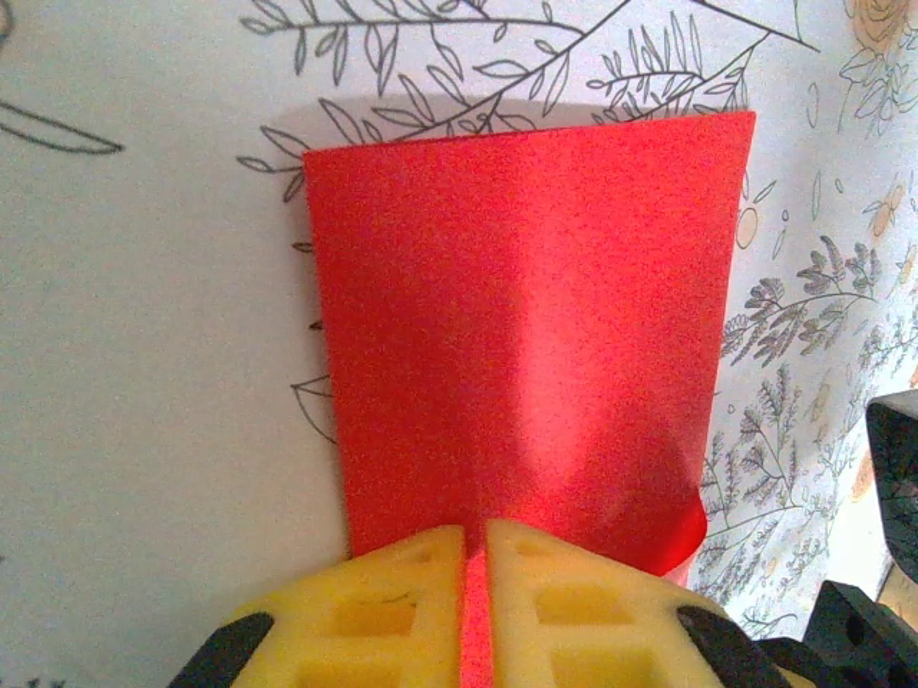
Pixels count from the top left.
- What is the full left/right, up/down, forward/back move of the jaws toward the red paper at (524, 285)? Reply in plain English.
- About 0.007 m to the right, 0.043 m up and 0.011 m forward.
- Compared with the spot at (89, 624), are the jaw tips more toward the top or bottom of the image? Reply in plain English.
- The jaw tips are closer to the top edge than the spot at (89, 624).
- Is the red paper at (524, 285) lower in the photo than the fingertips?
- No.
